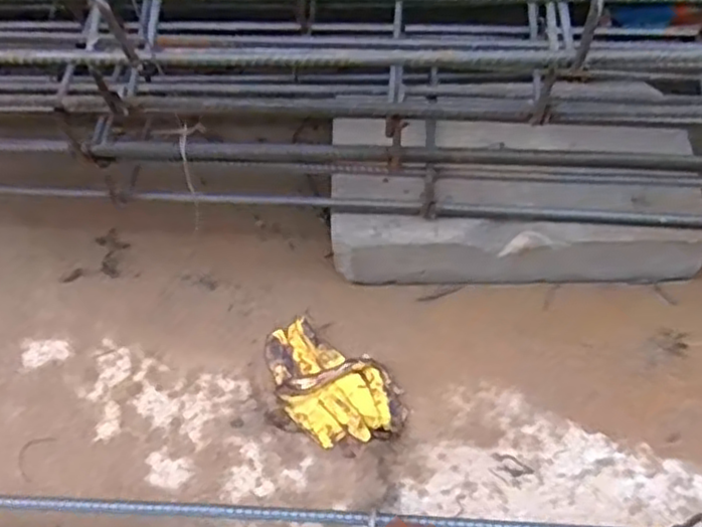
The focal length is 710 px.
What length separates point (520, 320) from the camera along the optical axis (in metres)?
0.665

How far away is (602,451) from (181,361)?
37.8 centimetres

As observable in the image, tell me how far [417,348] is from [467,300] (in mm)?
69

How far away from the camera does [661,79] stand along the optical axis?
61.8cm

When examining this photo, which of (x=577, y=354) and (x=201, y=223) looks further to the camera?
(x=201, y=223)

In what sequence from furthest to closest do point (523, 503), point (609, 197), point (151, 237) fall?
point (151, 237)
point (609, 197)
point (523, 503)

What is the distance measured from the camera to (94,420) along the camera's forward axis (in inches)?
24.37

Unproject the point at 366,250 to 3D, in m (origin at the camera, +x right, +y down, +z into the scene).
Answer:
(0.014, -0.011, 0.640)

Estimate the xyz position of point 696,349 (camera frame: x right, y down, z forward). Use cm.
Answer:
(31.0, 7.7, 63.4)

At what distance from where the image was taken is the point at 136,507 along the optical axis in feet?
1.594

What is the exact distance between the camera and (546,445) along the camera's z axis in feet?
1.950

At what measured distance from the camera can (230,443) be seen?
60.4 cm

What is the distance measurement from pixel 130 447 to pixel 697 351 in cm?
50.7

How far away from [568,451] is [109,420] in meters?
0.396

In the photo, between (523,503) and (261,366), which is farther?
(261,366)

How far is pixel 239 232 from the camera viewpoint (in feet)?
2.398

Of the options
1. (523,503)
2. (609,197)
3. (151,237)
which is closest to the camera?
(523,503)

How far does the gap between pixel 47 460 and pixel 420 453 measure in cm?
31.8

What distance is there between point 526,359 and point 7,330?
48.9 centimetres

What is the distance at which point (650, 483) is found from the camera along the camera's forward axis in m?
0.573

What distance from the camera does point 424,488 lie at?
577 millimetres

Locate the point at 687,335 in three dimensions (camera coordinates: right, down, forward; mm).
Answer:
(307, 66, 644)
